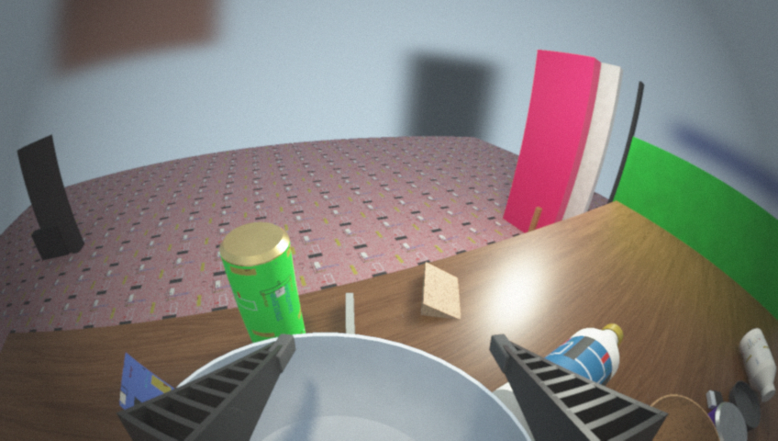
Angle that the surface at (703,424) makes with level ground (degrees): 82 deg
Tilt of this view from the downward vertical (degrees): 61 deg
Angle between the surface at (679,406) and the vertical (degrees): 10 deg
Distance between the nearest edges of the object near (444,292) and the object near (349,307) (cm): 7.6 centimetres
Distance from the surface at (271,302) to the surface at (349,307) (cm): 12.0 centimetres
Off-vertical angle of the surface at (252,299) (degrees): 0 deg
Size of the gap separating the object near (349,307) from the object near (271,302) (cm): 3.9 centimetres
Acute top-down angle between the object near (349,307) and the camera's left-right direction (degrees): 83 deg
